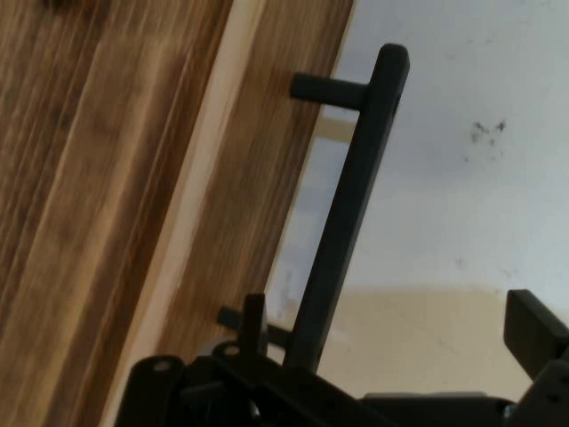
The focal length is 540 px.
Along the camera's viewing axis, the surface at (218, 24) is 22.7 cm out.
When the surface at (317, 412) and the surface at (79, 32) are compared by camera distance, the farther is the surface at (79, 32).
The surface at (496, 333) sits 29.2 cm from the camera.
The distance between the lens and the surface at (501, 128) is 30.7 cm.
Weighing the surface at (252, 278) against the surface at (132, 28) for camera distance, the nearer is the surface at (132, 28).
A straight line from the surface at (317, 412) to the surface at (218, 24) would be 17.6 cm long.
